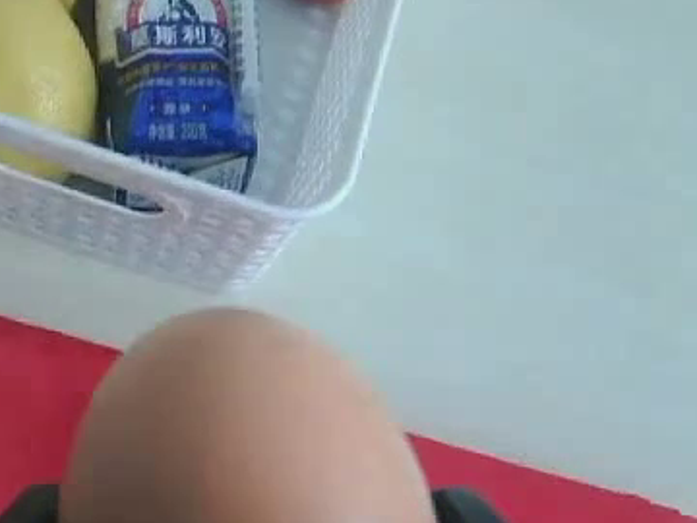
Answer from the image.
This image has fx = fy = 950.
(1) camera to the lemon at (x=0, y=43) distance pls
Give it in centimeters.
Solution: 27.7 cm, roughly.
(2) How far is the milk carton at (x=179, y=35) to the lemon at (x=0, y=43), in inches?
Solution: Best guess: 2.2 in.
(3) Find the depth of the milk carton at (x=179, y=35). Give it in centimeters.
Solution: The depth is 29.9 cm.
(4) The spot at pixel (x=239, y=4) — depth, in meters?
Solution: About 0.311 m from the camera.
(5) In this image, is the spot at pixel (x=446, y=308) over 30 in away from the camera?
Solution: No.
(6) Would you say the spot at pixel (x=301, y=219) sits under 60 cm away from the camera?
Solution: Yes.
